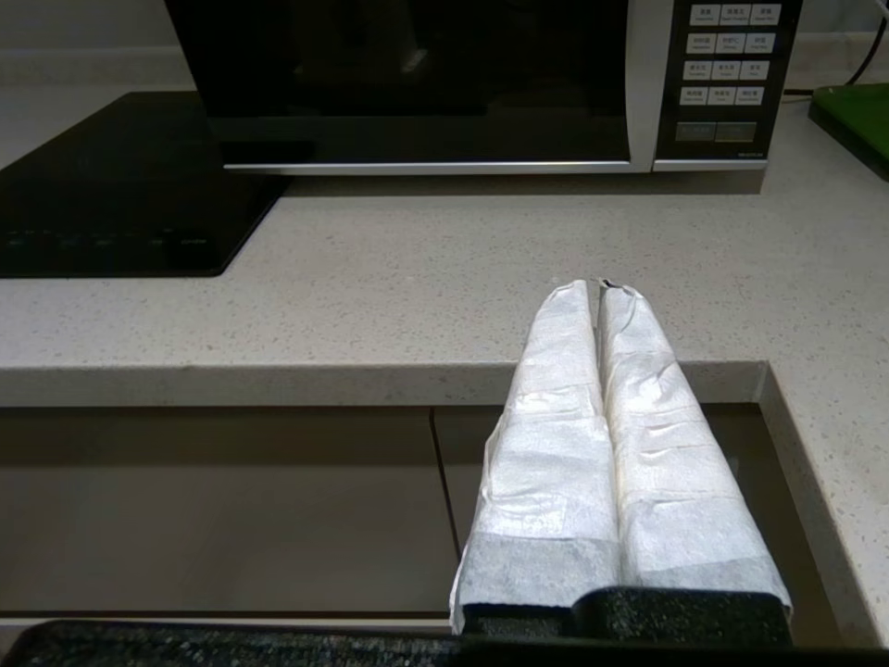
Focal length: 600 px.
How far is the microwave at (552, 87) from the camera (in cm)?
49.4
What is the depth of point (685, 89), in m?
0.479
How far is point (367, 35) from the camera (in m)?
0.466
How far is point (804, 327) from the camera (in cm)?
40.7
